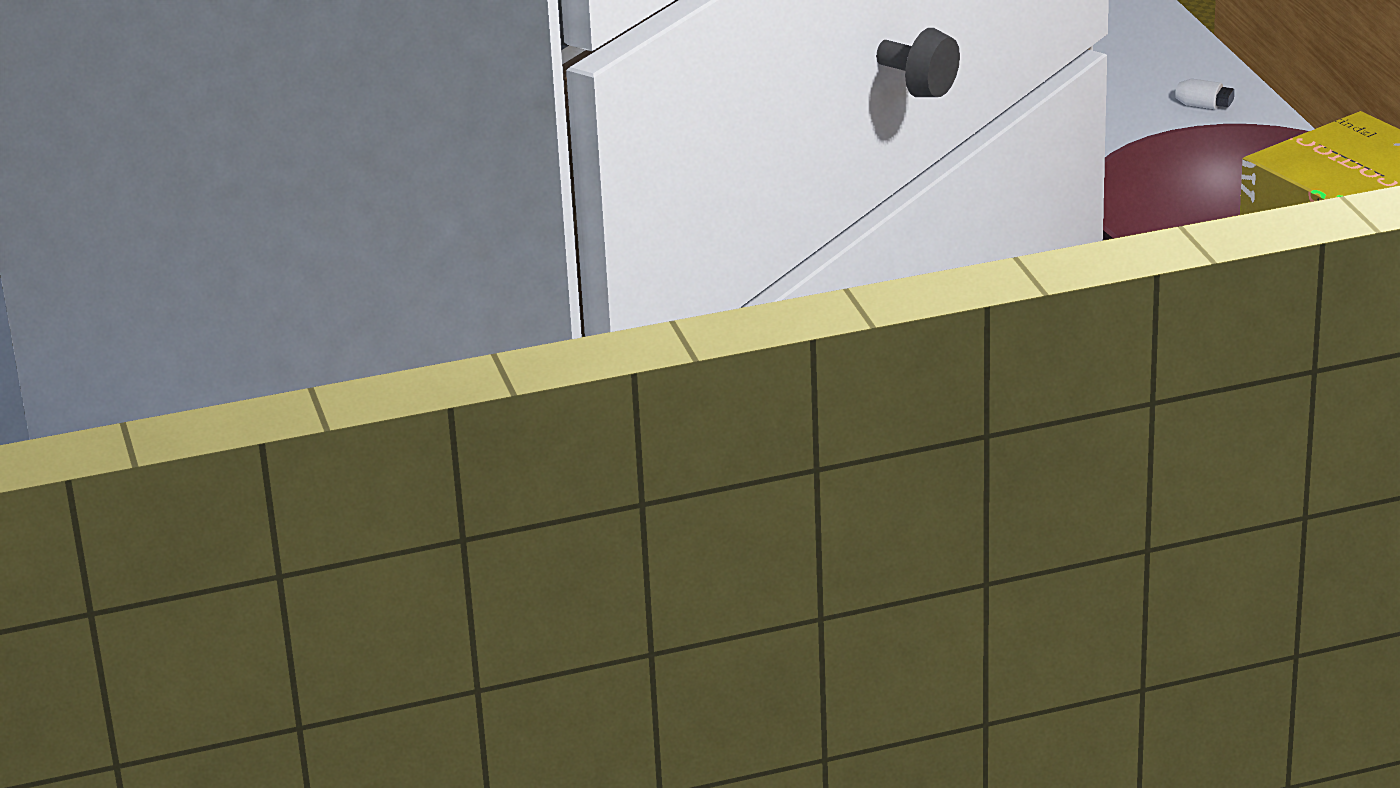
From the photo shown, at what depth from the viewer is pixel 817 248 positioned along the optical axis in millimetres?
1267

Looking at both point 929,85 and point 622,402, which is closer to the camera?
point 622,402

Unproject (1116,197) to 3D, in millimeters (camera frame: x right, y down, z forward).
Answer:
(199, -94, 1548)

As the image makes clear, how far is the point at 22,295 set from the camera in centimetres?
134.8

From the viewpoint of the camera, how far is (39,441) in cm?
72.0

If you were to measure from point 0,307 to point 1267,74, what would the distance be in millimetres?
1064

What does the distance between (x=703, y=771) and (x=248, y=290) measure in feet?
1.679

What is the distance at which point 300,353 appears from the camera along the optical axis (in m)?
1.257

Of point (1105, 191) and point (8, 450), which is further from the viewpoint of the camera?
point (1105, 191)

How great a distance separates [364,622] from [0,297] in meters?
0.869

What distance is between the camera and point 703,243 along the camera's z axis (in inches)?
47.12

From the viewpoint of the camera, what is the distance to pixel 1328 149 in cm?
129.1

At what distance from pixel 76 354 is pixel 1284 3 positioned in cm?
115.4

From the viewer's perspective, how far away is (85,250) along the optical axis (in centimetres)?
130.9

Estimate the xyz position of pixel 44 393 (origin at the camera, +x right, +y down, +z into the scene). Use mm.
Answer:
(-278, 0, 1370)

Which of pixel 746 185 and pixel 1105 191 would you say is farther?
pixel 1105 191

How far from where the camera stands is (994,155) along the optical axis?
1369 mm
